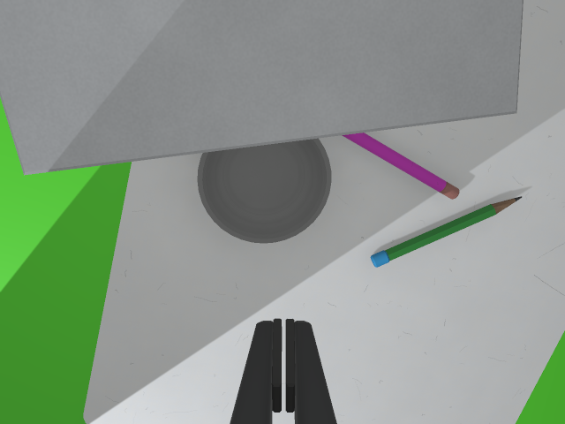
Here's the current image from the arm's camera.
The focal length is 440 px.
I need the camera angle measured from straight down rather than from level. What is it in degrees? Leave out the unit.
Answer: 19
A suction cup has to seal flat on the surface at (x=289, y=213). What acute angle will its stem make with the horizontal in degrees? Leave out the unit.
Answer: 51
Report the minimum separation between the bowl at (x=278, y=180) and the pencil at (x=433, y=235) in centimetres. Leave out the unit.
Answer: 5.5
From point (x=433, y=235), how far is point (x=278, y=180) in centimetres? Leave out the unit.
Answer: 11.3
